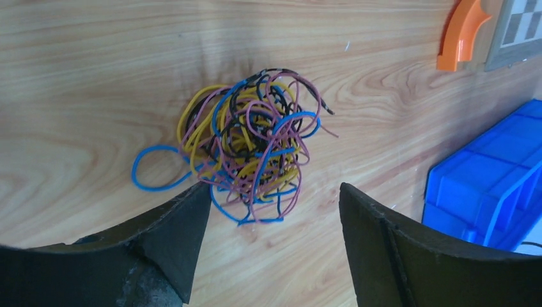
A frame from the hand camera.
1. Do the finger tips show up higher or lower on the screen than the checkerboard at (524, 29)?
lower
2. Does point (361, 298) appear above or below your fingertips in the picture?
below
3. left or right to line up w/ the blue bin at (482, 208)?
right
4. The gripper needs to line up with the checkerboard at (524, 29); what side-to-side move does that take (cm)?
right 29.2 centimetres
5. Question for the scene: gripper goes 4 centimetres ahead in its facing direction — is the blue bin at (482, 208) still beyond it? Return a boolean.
true
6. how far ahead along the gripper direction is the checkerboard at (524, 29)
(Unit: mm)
239 millimetres
